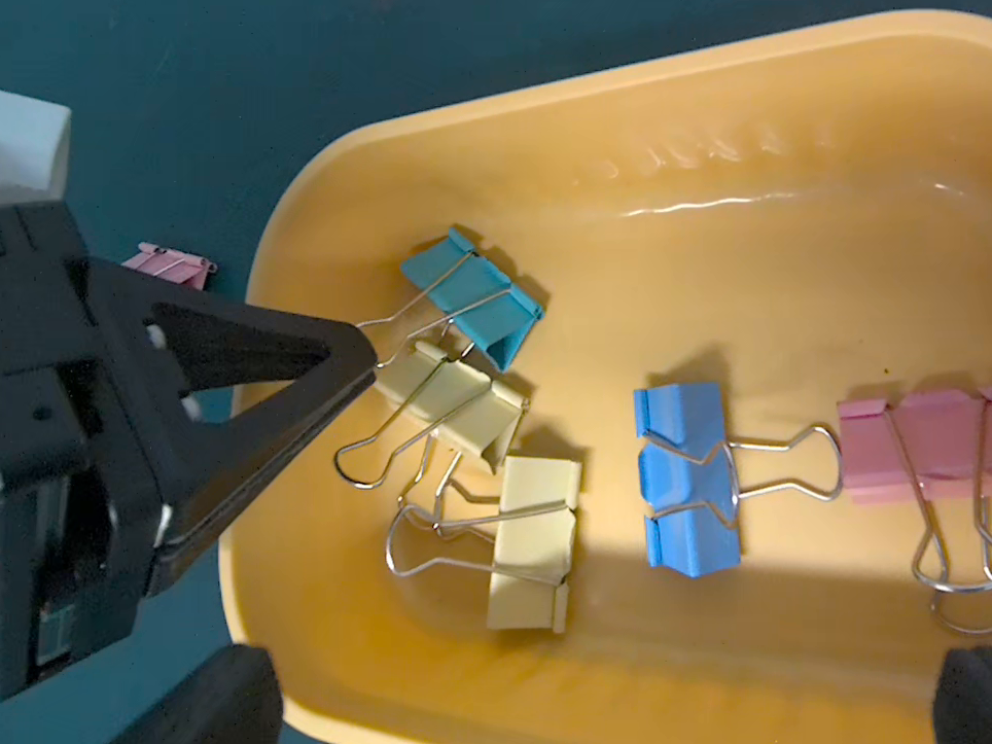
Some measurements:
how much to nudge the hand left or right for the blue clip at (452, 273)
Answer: left 5.2 centimetres
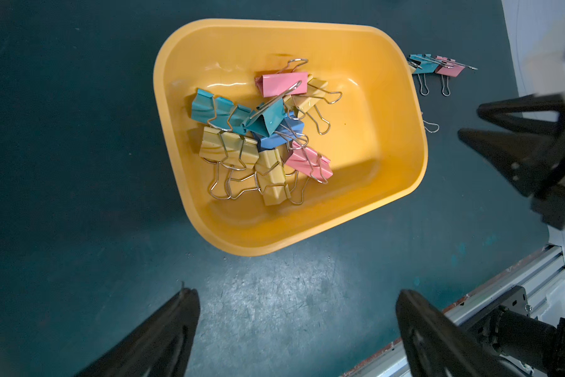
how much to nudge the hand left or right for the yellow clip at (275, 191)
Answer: left 2.3 centimetres
